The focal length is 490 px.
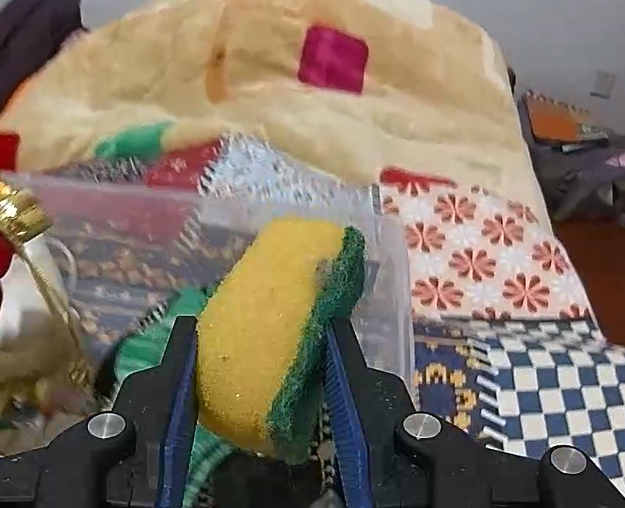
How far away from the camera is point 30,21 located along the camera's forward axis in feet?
2.265

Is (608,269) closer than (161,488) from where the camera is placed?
No

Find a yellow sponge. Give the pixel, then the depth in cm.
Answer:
(263, 323), 11.8 cm

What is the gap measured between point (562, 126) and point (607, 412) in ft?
3.830

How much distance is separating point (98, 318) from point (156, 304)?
1.40 inches

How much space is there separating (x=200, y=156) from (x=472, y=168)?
0.967 ft

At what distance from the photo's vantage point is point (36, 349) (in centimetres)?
19.4

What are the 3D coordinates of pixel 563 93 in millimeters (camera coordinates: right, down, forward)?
(845, -506, 1413)

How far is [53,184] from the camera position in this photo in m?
0.239

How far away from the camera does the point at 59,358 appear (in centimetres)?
20.3

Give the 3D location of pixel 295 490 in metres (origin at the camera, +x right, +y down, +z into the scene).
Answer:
(-0.005, 0.096, 0.184)

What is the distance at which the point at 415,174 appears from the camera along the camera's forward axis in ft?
1.621

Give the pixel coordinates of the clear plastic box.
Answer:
(387, 276)

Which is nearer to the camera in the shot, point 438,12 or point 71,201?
point 71,201

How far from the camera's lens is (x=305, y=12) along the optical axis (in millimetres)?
589

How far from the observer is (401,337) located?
0.185 metres

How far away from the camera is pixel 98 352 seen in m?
0.245

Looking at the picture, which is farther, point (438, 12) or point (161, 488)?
point (438, 12)
